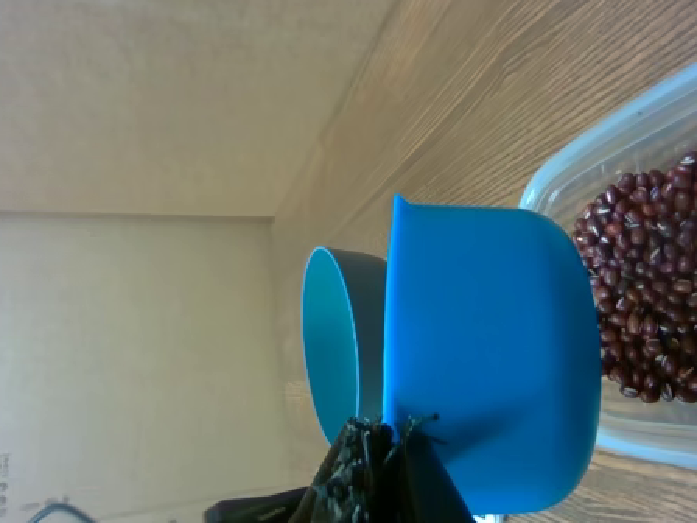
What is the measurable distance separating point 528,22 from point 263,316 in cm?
100.8

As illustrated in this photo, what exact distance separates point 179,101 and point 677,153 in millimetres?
607

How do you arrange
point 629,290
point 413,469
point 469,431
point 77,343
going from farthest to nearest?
point 77,343, point 629,290, point 469,431, point 413,469

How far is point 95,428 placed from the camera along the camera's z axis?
43.59 inches

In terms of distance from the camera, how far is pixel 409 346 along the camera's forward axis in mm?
101

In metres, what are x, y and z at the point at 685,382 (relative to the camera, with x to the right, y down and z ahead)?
(0.127, 0.046, 0.178)

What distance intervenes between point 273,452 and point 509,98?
104.9 cm

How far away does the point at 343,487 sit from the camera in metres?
0.068

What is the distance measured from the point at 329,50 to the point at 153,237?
0.754 meters

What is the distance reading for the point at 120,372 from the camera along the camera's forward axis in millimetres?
1133

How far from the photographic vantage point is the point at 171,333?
1.170 m

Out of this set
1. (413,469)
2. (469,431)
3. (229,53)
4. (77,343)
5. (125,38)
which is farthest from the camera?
(77,343)

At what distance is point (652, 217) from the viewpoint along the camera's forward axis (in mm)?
186

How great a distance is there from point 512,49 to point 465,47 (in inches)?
2.49

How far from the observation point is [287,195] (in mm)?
1052

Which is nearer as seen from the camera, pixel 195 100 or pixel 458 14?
pixel 458 14

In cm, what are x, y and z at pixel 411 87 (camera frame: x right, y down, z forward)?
(6.1, -16.5, 47.8)

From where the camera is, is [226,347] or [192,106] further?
[226,347]

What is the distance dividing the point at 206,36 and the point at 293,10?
0.098 m

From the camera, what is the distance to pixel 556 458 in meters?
0.100

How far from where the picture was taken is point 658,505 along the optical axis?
0.231m

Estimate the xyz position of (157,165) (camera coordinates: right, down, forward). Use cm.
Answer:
(-30.2, -15.3, 83.7)

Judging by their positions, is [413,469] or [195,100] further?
[195,100]
